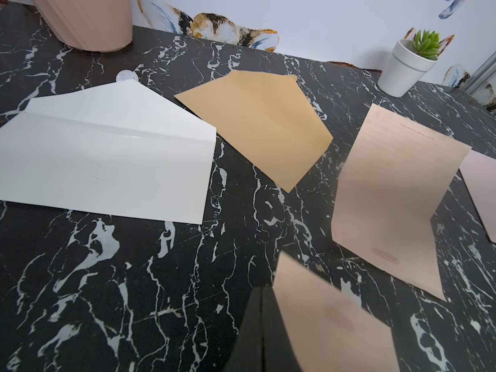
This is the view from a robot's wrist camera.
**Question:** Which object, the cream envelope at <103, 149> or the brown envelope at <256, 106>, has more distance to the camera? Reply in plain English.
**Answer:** The brown envelope, by depth.

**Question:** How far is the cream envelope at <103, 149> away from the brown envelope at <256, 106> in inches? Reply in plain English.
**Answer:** I'd say 8.4 in.

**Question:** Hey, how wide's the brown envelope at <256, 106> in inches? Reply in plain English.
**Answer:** Probably around 8.3 in.

